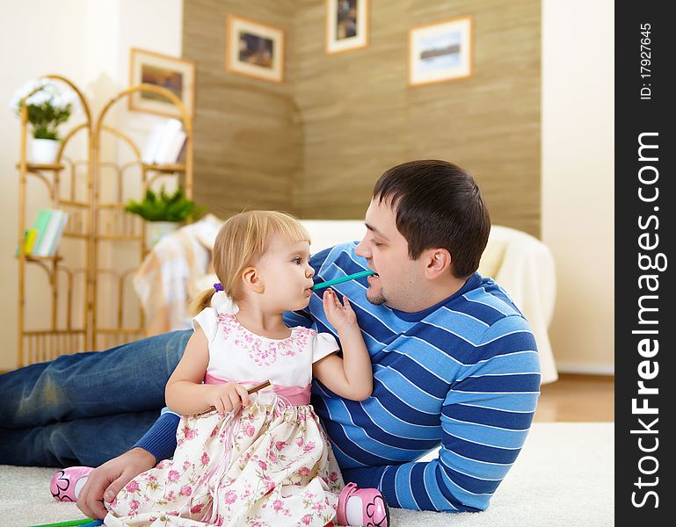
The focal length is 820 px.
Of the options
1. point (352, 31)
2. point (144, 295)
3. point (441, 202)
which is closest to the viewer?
point (441, 202)

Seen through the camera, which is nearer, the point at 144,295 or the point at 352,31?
the point at 144,295

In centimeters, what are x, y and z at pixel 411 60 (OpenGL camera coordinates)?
(49, 136, -547)

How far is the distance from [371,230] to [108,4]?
414 cm

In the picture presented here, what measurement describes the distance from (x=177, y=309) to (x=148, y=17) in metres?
2.13

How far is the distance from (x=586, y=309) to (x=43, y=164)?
3.18 m

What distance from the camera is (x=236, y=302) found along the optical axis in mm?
1554

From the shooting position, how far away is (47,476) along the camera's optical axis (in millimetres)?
1860

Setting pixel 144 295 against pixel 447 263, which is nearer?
pixel 447 263

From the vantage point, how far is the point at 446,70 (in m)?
5.30

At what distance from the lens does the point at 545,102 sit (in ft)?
16.1

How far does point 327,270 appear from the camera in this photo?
1.68 meters

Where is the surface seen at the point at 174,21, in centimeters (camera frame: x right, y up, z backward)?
(-107, 158, -534)

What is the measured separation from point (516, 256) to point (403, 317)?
7.44 ft

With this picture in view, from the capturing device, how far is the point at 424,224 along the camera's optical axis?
1452 millimetres

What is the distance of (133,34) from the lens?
5098 mm

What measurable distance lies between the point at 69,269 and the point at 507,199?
8.84 ft

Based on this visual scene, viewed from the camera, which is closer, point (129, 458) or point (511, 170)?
point (129, 458)

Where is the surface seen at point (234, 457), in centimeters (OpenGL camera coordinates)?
(-18, -33, -140)

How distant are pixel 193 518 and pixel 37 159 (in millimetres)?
3543

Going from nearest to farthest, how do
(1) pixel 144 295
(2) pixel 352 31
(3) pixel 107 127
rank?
(1) pixel 144 295
(3) pixel 107 127
(2) pixel 352 31

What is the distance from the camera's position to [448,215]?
145 centimetres

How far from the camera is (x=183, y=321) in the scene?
4066 millimetres
